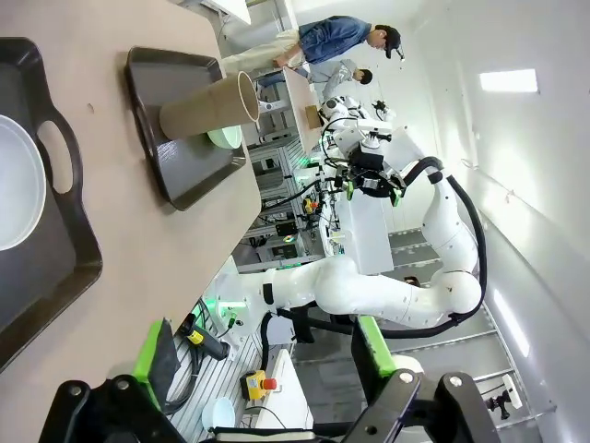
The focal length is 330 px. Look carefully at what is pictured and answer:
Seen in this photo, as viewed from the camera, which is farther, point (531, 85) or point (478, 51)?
point (478, 51)

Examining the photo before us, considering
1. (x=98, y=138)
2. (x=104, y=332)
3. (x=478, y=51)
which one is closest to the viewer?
(x=104, y=332)

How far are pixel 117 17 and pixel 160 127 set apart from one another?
216mm

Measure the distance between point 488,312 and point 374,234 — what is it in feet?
7.851

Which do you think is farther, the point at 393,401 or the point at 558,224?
the point at 558,224

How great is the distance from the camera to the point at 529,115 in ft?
6.915

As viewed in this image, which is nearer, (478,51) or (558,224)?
(558,224)

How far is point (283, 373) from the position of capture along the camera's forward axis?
116.6 centimetres

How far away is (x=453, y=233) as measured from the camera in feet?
2.574

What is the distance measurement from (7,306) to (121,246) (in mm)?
195

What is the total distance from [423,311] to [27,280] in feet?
2.668

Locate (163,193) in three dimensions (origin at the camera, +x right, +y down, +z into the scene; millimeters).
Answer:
(-201, -57, 514)

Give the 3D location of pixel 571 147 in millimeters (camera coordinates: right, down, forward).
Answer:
(1949, -559, 1662)

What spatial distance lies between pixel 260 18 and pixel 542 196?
331.8 cm

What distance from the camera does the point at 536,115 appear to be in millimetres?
2003

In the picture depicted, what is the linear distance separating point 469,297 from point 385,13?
4.248 metres

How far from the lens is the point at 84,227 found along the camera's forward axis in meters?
0.331

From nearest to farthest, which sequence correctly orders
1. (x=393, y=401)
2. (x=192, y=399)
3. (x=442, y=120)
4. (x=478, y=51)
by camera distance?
1. (x=393, y=401)
2. (x=192, y=399)
3. (x=478, y=51)
4. (x=442, y=120)

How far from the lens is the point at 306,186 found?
2427mm

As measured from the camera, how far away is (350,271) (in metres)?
0.843

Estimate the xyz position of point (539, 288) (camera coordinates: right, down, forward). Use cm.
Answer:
(228.6, 54.4, 240.4)

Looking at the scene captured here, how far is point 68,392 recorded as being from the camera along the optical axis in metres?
0.084

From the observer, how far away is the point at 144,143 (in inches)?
19.40
